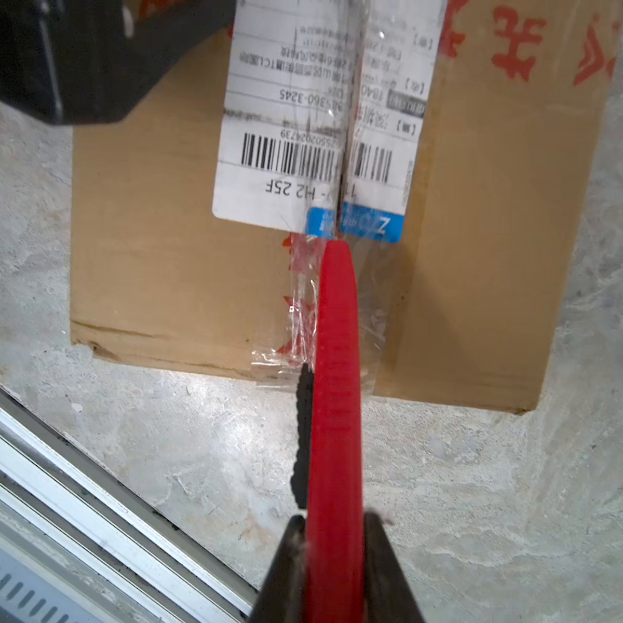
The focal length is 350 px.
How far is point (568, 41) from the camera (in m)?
0.135
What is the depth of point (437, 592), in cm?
31.7
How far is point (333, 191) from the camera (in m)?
0.139
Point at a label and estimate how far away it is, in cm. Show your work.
Position in the image: (312, 118)
Endpoints: (225, 98), (421, 122)
Apparent span = sqrt((421 - 225)^2 + (122 - 98)^2) = 197 px
True span: about 7.5 cm
Distance = focal length * true span / apparent span = 350 * 7.5 / 197 = 13.3 cm
